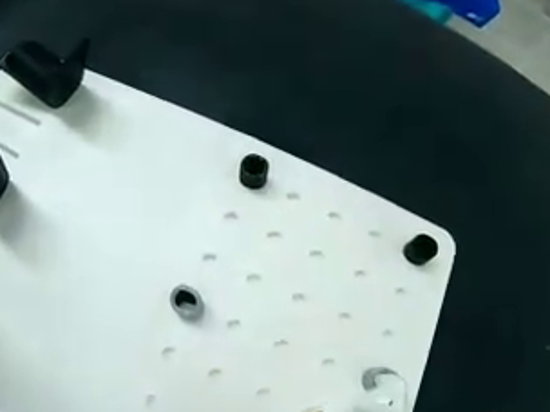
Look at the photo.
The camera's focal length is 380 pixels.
I want to know how far the spot at pixel (165, 282) is from the white earbud at (382, 396). Measure in centimeters. Return JSON.
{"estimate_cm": 9.8}
How do the white earbud at (382, 396) and the spot at pixel (306, 197) compare, which is closer to the camera? Return JSON.
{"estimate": "white earbud at (382, 396)"}
how far away is the spot at pixel (165, 282) from the camera in this shot
Measure in centimeters. Return JSON.
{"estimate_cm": 14.7}
